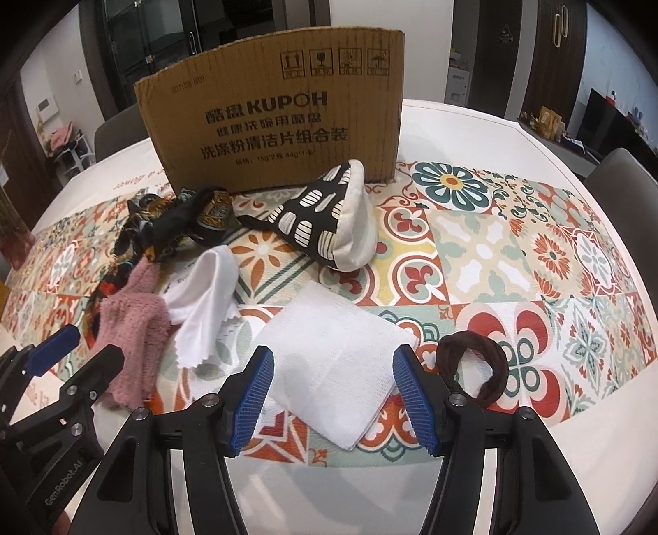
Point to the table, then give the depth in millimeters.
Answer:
[494, 255], 181 millimeters

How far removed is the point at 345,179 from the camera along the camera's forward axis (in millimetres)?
152

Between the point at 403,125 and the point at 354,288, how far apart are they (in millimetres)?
316

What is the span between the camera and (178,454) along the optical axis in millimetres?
106

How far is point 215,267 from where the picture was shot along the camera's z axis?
0.149 m

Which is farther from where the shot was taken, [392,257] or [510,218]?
[510,218]

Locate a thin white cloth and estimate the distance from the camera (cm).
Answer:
(202,288), 16.2 cm

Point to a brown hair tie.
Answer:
[473, 366]

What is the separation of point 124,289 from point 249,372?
0.131 meters

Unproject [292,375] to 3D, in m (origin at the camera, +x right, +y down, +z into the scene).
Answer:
(-0.023, 0.052, 0.134)

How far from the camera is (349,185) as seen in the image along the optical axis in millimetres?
145

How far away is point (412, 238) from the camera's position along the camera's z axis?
7.60 inches

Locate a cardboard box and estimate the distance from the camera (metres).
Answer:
(280, 124), 0.175 metres

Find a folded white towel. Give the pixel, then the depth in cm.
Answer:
[333,362], 13.7 cm

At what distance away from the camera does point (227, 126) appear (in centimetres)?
17.1

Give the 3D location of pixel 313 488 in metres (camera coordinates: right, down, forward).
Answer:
(-0.010, 0.108, 0.102)

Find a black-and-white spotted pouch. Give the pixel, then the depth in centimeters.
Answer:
(329, 222), 13.9 centimeters

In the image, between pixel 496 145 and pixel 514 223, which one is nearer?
pixel 514 223

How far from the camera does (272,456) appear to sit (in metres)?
0.112

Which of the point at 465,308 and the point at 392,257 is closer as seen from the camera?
the point at 465,308

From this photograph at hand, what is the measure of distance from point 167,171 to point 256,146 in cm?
9.8

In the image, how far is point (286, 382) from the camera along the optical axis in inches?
5.23

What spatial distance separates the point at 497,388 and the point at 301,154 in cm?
22.7
